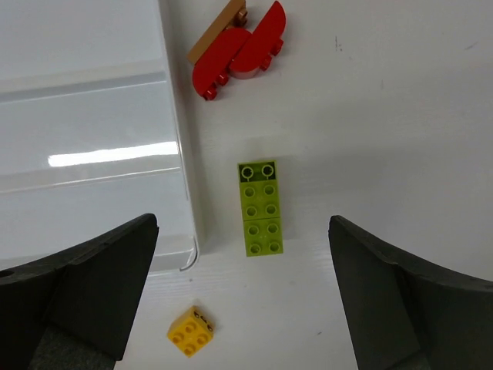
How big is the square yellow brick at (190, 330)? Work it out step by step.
Real size ~ 3.6 cm
Endpoints: (178, 317), (204, 345)
Size in pixels = sqrt((204 - 178)**2 + (345 - 317)**2) = 38 px
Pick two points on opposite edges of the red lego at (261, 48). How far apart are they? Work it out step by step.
Real size ~ 5.9 cm
Endpoints: (240, 78), (285, 15)
Size in pixels = sqrt((285 - 240)**2 + (78 - 15)**2) = 77 px
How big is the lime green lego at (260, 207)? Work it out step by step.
Real size ~ 7.6 cm
Endpoints: (256, 161), (265, 254)
Size in pixels = sqrt((265 - 256)**2 + (254 - 161)**2) = 93 px
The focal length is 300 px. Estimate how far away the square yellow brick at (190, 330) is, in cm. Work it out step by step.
Depth = focal length * real size / size in pixels = 300 * 3.6 / 38 = 28.4 cm
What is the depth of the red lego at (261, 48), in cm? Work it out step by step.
Depth = focal length * real size / size in pixels = 300 * 5.9 / 77 = 23.0 cm
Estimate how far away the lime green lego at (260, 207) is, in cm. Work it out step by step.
Depth = focal length * real size / size in pixels = 300 * 7.6 / 93 = 24.5 cm
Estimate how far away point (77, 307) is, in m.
0.085
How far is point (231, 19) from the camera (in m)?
0.232
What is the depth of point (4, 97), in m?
0.258
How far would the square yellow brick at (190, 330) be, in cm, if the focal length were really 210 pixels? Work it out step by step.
Depth = focal length * real size / size in pixels = 210 * 3.6 / 38 = 19.9 cm
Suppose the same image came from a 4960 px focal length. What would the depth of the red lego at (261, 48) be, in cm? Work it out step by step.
Depth = focal length * real size / size in pixels = 4960 * 5.9 / 77 = 380.1 cm
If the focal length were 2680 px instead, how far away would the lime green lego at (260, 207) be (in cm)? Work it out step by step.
Depth = focal length * real size / size in pixels = 2680 * 7.6 / 93 = 219.0 cm
